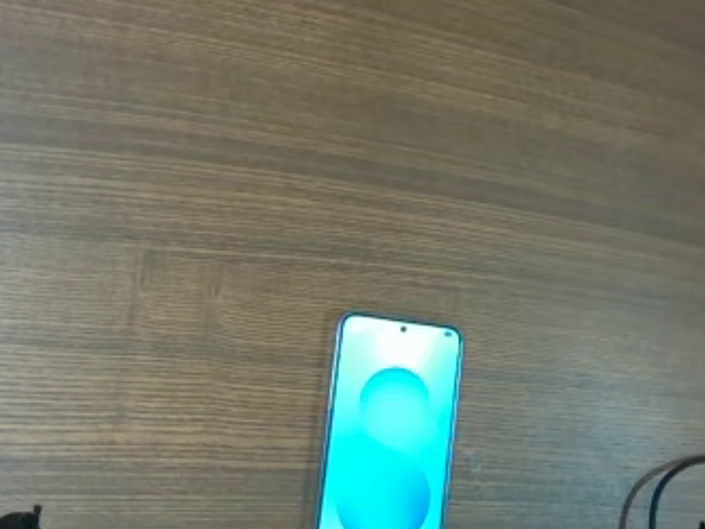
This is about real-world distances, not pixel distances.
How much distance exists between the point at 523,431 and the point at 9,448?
267mm

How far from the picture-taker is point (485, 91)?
1.362 feet

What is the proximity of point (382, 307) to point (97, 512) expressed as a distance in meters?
0.174

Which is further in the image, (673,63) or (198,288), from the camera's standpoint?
(673,63)

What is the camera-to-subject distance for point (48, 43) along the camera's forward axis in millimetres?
349

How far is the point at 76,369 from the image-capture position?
332 millimetres

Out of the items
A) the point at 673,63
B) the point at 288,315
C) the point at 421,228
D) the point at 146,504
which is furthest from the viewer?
the point at 673,63

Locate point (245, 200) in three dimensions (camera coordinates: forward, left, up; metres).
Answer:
(0.366, 0.055, 0.033)

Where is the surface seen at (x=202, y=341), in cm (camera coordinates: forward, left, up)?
(35.0, 7.5, -3.9)

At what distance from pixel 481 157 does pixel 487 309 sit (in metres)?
0.089

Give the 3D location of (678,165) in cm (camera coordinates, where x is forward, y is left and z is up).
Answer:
(45.0, -21.4, 6.5)

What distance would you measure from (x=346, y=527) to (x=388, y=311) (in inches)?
4.57

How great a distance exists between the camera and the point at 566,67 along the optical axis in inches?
17.09

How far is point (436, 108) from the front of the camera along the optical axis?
0.404 metres

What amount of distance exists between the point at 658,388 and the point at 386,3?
28.6 centimetres

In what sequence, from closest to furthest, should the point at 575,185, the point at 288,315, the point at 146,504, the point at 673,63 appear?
the point at 146,504 < the point at 288,315 < the point at 575,185 < the point at 673,63

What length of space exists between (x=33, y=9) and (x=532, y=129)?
0.903 feet

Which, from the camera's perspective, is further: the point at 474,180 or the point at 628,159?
the point at 628,159

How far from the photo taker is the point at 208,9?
1.227ft

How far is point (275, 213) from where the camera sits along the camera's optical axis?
37.0cm

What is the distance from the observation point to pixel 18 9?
0.347 metres

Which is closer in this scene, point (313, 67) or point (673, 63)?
point (313, 67)

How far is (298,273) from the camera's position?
369mm
